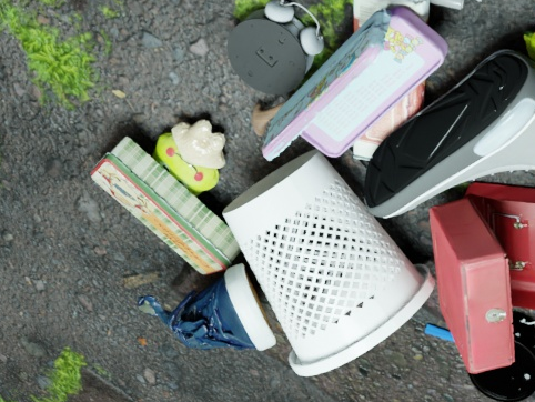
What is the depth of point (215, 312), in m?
1.182
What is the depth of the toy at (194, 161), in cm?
125.2
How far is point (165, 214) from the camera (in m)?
1.256
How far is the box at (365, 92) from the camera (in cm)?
103.5
